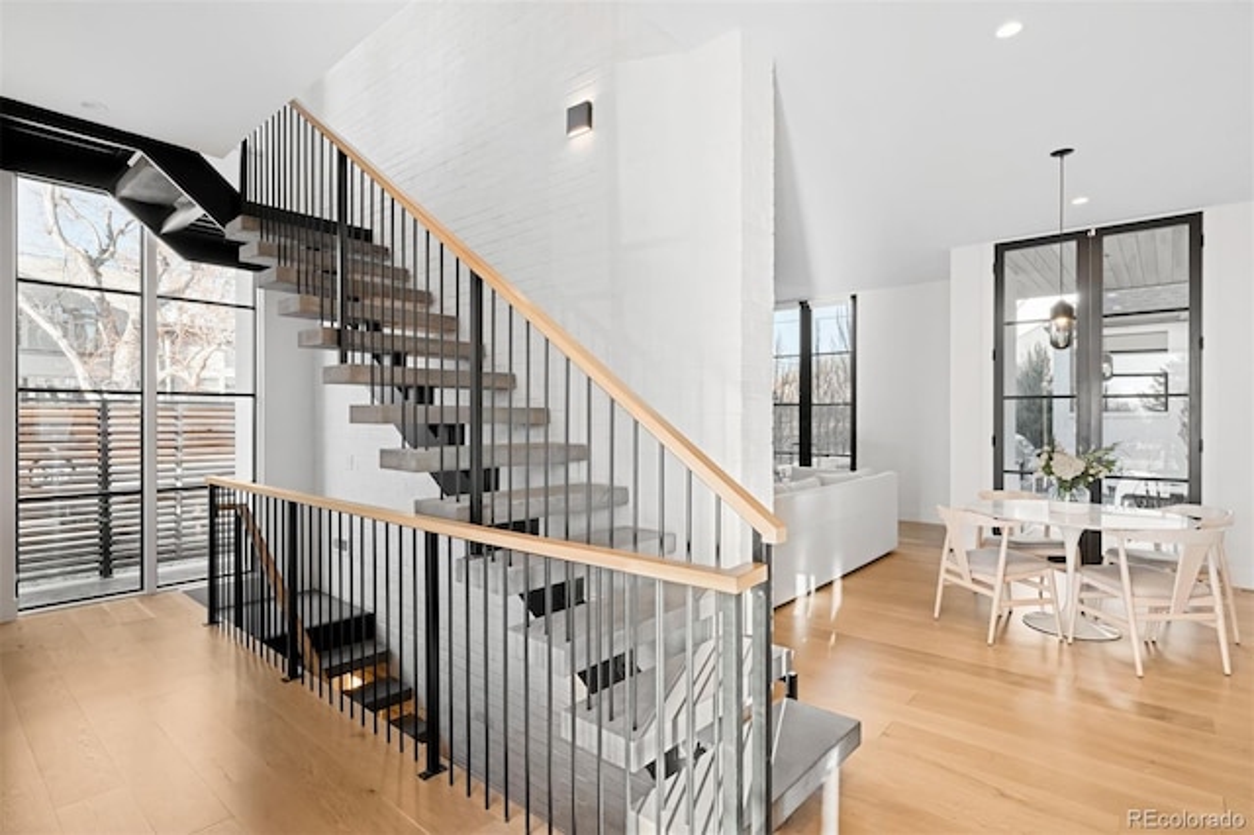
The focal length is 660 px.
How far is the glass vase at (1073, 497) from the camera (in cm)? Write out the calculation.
Edge pixels: (1050, 498), (1091, 503)
True size ≈ 28.5 cm
Apparent size = √((1091 - 1050)² + (503 - 498)²) = 41 px
Distance = focal length × true size / apparent size = 660 × 28.5 / 41 = 458.8 cm
